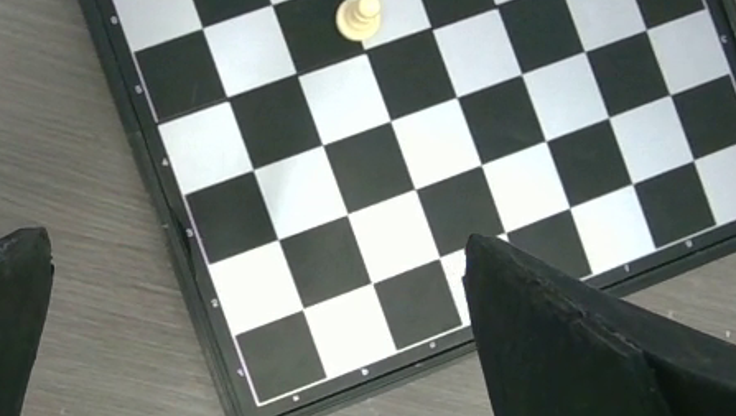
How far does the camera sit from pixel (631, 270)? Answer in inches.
14.9 inches
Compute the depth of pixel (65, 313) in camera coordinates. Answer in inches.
13.3 inches
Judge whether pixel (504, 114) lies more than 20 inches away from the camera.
no
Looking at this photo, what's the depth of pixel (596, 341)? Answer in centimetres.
9.5 centimetres
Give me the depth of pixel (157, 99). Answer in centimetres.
32.5 centimetres
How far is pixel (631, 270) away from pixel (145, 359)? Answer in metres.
0.246 metres
